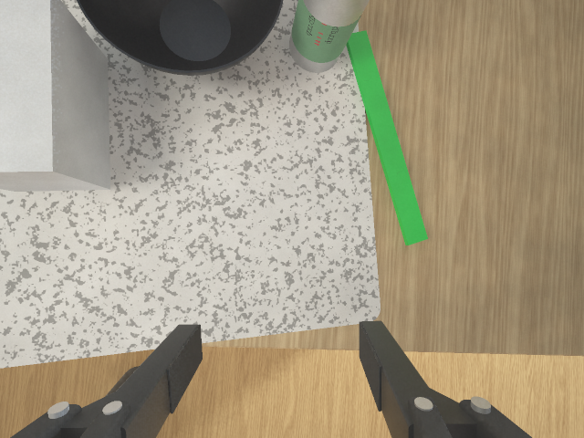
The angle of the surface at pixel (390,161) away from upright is 90 degrees.
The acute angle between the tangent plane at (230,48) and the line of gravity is 44 degrees.
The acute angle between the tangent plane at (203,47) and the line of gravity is 90 degrees.
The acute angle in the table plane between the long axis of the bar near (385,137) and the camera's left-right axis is 73 degrees.
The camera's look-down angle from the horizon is 81 degrees.
